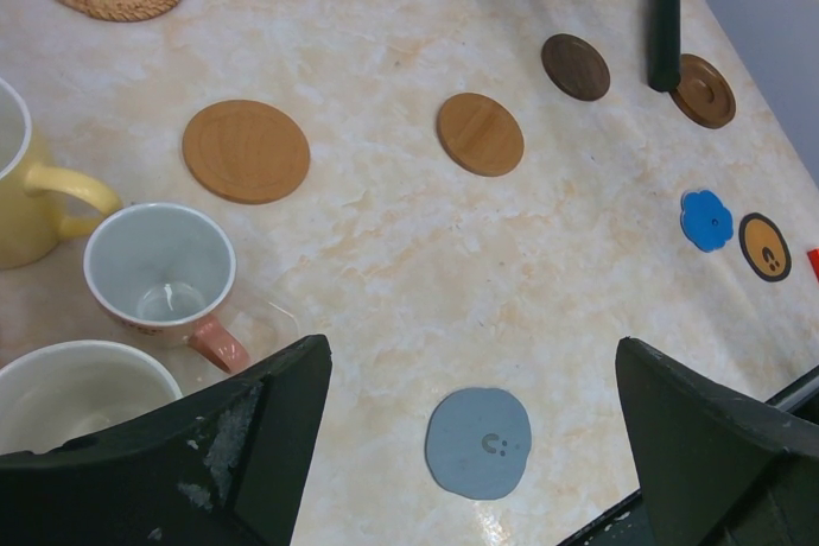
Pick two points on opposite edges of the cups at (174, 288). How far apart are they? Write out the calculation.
Real span ≈ 6.9 cm
Edge pixels: (154, 335), (207, 216)
Span in the image = √((207 - 154)² + (335 - 216)²) = 130 px
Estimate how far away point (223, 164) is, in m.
0.379
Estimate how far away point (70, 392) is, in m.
0.258
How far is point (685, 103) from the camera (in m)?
0.643
